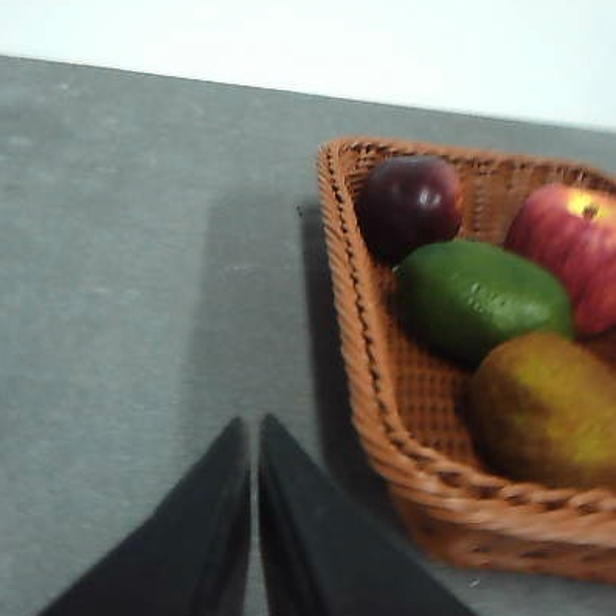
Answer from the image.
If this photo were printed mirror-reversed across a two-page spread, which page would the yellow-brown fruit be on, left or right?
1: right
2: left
2

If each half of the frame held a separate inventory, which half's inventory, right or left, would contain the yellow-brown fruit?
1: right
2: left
1

